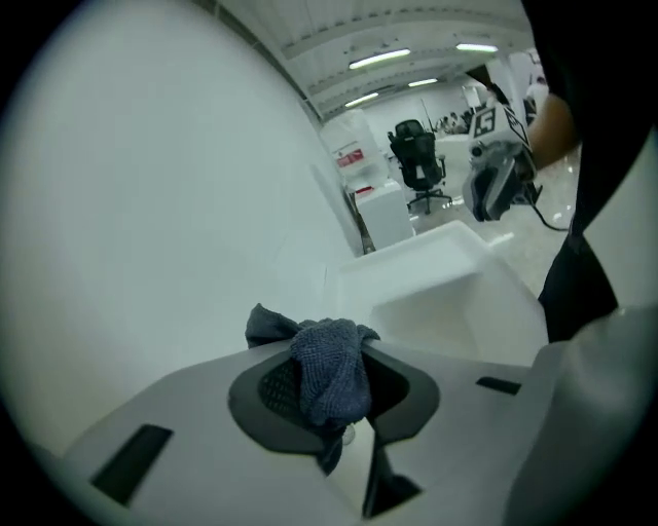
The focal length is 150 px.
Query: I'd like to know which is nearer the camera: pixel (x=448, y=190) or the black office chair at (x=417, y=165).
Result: black office chair at (x=417, y=165)
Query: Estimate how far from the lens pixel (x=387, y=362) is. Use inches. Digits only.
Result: 2.7
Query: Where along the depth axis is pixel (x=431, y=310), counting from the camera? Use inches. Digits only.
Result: 15.4
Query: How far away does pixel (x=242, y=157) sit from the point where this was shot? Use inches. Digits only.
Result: 13.3
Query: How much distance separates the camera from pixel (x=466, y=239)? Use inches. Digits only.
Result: 15.5
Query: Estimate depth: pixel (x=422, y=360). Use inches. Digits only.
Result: 2.5
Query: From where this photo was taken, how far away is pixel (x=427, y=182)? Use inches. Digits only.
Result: 62.6
